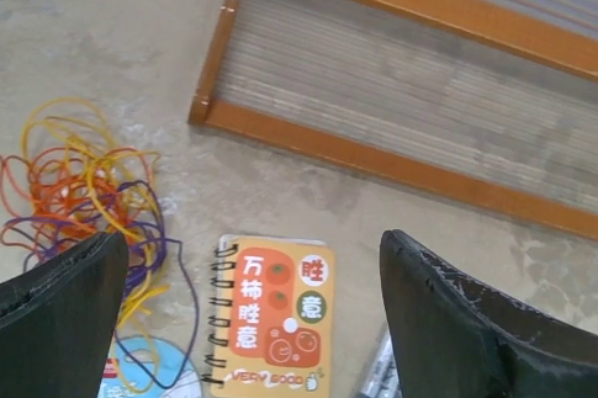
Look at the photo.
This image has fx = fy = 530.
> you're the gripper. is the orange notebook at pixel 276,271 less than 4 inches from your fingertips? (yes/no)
No.
